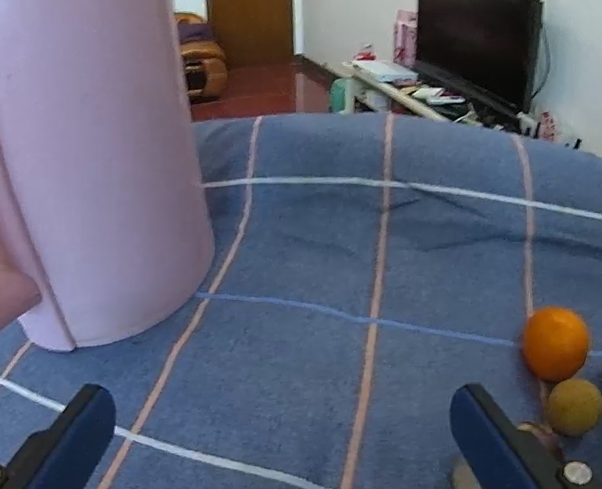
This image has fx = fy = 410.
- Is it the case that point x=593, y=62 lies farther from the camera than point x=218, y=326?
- yes
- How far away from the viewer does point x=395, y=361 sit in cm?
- 17.9 cm
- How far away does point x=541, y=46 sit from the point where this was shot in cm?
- 123.4 cm
